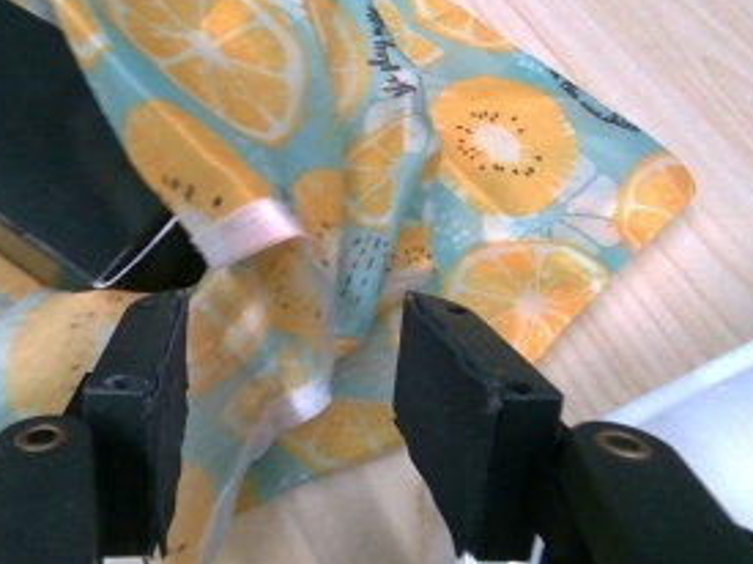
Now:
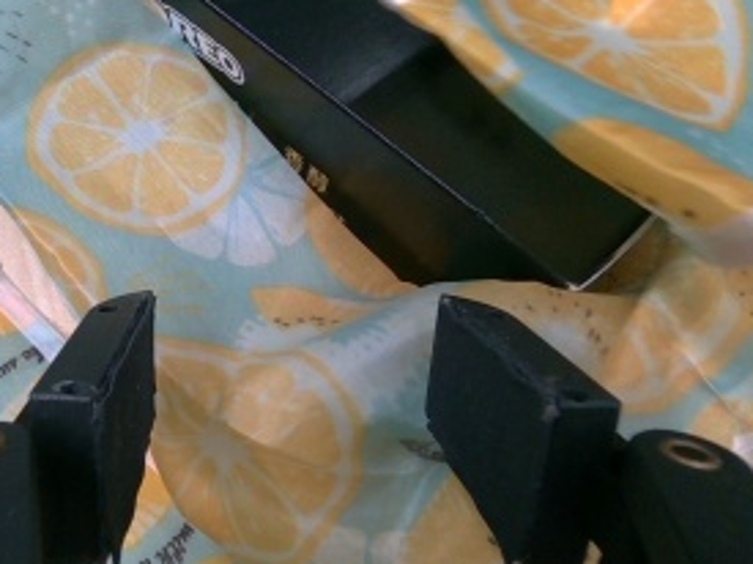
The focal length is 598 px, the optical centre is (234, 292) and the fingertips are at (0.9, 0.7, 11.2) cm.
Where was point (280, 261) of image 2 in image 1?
out of view
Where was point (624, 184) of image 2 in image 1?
[170, 176]
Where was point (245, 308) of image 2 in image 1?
out of view
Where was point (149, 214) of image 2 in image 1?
out of view
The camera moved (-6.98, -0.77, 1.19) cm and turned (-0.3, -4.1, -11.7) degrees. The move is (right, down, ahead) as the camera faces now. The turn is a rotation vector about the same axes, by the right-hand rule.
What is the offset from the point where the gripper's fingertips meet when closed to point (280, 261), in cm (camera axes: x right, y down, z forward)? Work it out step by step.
Match in image 1: out of view, so can't triangulate
Estimated depth ≈ 13.5 cm
Right of the camera = (x - centre x) * depth / focal length = (280 - 234) * 13.5 / 598 = 1.0 cm
Down from the camera = (y - centre y) * depth / focal length = (261 - 292) * 13.5 / 598 = -0.7 cm
From the fingertips = (right, down, depth) - fingertips = (1.0, -0.7, 13.5) - (0.9, 0.7, 11.2) = (0.1, -1.4, 2.3) cm
Between the fingers? no
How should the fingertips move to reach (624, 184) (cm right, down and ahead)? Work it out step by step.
Match in image 1: (170, 176)
Lens distortion: small
Without the rotation = (170, 176) rotated by (0.3, 4.1, 11.7) degrees = (238, 167)
Parallax in x = 238 - 624 = -386 px
Pixels from centre = 238 - 234 = 4 px
Depth = (focal length * move right - pixels from centre * move ahead) / parallax = (598 * (-6.98) - 4 * 1.19) / (-386) = (-4174.04 - 4.76) / (-386) = -4178.8 / (-386) = 10.8 cm
Right of the camera = (x - centre x) * depth / focal length = (624 - 234) * 10.8 / 598 = 7.0 cm
Down from the camera = (y - centre y) * depth / focal length = (184 - 292) * 10.8 / 598 = -2.0 cm
From the fingertips = (right, down, depth) - fingertips = (7.0, -2.0, 10.8) - (0.9, 0.7, 11.2) = (6.1, -2.7, -0.4) cm
Between the fingers? no
